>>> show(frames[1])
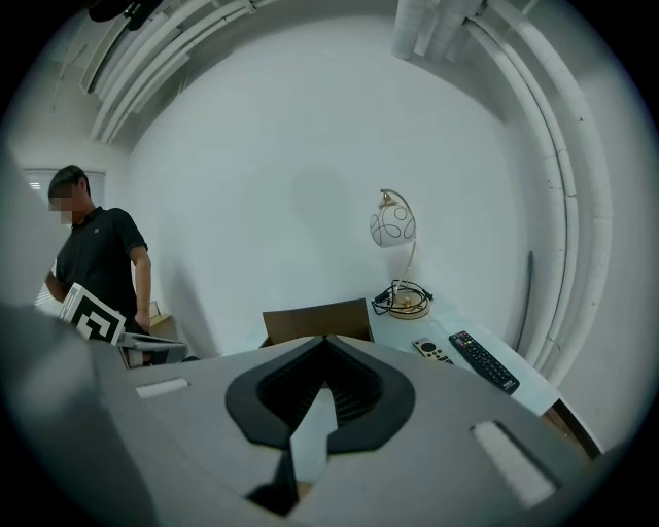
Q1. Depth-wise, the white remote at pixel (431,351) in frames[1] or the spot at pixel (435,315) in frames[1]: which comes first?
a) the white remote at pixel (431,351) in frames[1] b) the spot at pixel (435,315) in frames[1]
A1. a)

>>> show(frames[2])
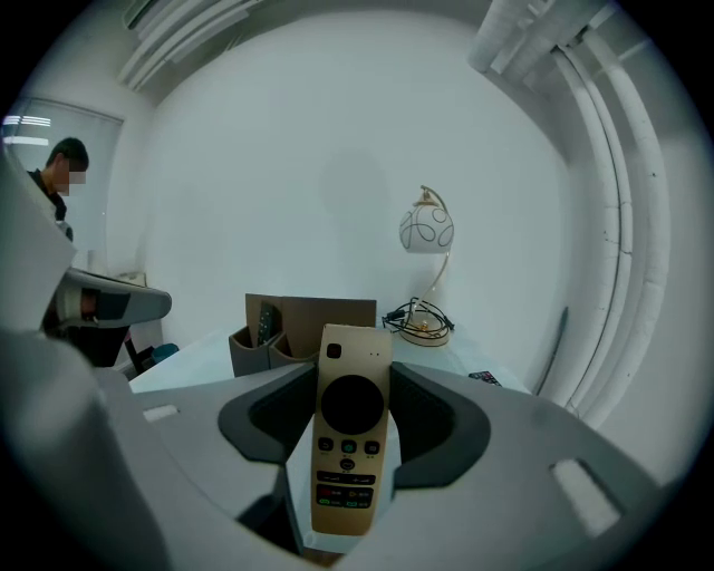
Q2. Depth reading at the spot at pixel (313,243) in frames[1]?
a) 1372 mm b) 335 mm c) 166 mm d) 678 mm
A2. d)

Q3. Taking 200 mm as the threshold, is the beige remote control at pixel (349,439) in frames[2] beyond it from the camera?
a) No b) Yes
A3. a)

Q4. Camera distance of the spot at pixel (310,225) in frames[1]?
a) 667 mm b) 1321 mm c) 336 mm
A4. a)

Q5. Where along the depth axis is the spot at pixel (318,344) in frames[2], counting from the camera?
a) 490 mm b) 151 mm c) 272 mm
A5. c)

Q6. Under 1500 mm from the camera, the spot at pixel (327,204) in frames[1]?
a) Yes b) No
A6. a)

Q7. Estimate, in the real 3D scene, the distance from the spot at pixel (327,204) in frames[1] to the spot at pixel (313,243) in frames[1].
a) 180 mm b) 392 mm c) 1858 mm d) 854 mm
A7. a)

